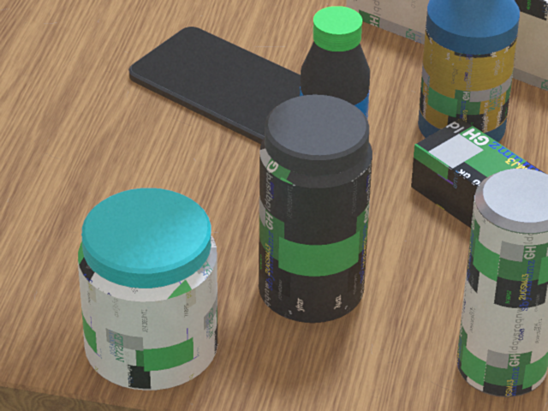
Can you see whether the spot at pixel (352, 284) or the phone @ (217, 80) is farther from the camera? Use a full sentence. Of the spot at pixel (352, 284) and the phone @ (217, 80), the more remote from the camera is the phone @ (217, 80).
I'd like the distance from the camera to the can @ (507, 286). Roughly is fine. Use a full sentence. From the lens, the can @ (507, 286) is about 39 inches away.
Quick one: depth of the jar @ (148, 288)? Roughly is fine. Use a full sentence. The jar @ (148, 288) appears at a camera distance of 39 inches.
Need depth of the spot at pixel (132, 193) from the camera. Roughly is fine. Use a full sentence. The camera sees the spot at pixel (132, 193) at a depth of 40 inches.
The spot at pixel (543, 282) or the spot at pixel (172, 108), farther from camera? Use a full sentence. Ranking the spot at pixel (543, 282) and the spot at pixel (172, 108) by depth, the farther comes out as the spot at pixel (172, 108).
